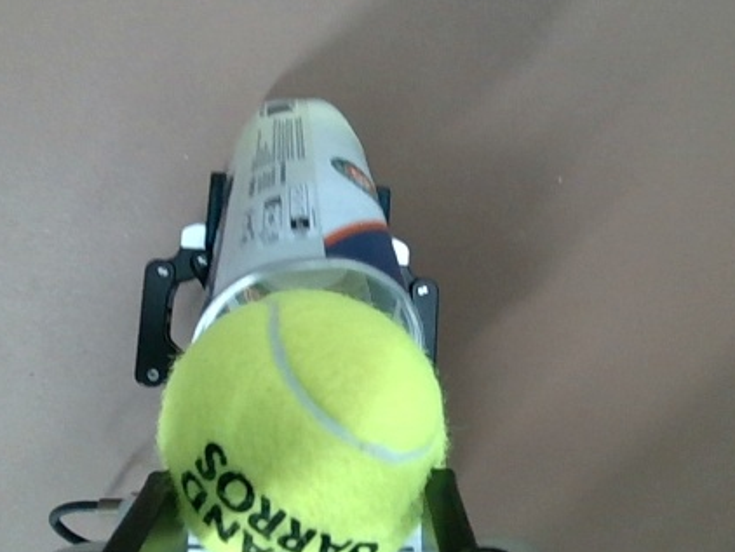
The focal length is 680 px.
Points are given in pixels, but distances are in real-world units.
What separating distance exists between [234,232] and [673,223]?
0.323 m

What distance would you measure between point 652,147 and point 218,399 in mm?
359

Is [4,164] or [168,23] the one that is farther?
[4,164]

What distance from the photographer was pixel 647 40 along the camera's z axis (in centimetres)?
38.2

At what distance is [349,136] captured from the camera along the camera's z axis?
0.308m

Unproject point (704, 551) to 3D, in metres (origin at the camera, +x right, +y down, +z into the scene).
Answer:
(0.273, 0.223, 0.560)

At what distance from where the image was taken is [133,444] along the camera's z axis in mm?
474

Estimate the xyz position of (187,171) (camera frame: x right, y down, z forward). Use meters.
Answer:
(-0.107, -0.062, 0.395)

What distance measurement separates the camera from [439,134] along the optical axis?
398mm

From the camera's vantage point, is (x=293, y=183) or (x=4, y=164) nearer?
(x=293, y=183)

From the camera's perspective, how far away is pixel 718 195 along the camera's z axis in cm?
43.1

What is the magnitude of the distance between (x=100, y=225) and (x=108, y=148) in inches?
1.92

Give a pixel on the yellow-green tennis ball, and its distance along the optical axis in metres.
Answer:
[303, 434], 0.129 metres

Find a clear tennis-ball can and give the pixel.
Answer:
(293, 208)

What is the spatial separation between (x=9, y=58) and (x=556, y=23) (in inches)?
11.92

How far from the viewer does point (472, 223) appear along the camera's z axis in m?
0.427

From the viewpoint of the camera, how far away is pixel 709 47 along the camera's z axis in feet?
1.269

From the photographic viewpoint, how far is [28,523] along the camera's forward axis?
0.502 meters
